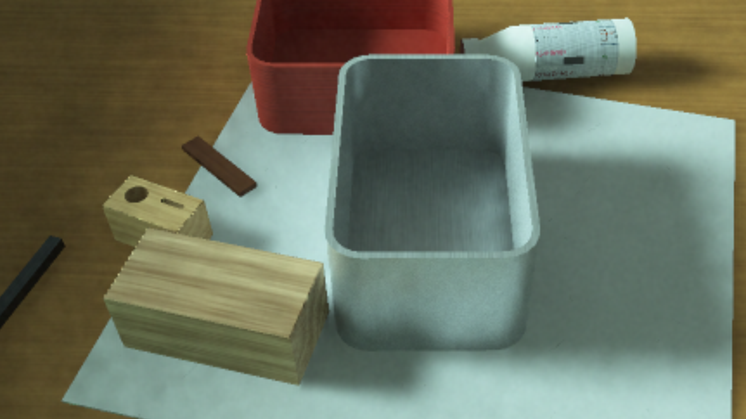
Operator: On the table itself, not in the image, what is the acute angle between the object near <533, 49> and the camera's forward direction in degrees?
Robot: Approximately 88 deg.
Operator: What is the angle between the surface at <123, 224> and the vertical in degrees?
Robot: Approximately 0 deg.
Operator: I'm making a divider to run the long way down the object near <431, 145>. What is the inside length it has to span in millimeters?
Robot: Approximately 178 mm.
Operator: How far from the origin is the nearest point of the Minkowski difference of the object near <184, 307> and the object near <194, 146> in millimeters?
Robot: Approximately 84 mm.
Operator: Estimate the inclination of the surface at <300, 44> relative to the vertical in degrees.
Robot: Approximately 90 deg.
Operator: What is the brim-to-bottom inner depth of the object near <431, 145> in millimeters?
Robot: Approximately 87 mm.
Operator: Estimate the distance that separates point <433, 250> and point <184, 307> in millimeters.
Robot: Approximately 177 mm.
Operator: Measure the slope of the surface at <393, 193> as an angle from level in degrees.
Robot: Approximately 0 deg.
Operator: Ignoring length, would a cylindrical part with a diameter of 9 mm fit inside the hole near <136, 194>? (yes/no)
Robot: Yes.
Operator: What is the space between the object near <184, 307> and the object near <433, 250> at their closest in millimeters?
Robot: Approximately 5 mm.
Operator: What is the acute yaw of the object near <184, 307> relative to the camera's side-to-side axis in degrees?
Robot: Approximately 17 deg.
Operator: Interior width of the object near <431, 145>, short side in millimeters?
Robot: Approximately 116 mm.
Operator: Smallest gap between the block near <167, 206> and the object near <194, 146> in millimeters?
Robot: Approximately 39 mm.
